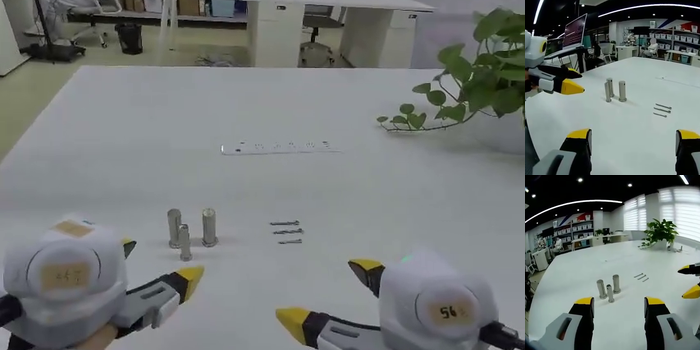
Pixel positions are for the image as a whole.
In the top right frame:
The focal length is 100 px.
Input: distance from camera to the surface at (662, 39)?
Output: It's 414.9 cm away.
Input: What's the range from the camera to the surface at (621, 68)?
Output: Maybe 65.5 cm.
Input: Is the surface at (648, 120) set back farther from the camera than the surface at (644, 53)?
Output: No.
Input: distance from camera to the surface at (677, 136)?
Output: Somewhere near 11.1 cm.
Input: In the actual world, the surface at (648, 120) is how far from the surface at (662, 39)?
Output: Around 527.3 cm, point to point.
